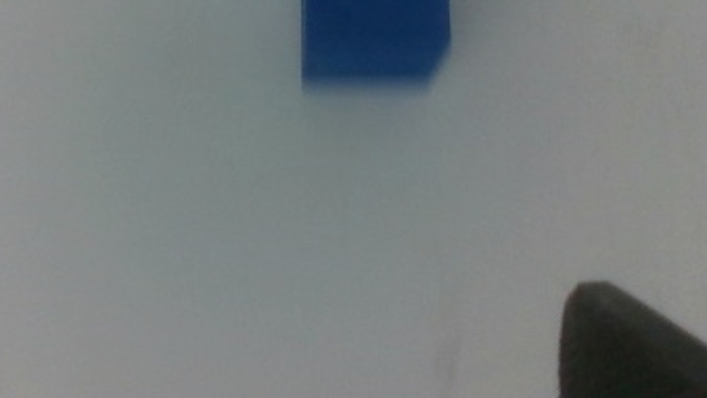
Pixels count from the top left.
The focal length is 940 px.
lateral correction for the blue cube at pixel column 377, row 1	4 cm right.
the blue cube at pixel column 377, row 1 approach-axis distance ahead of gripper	20 cm.
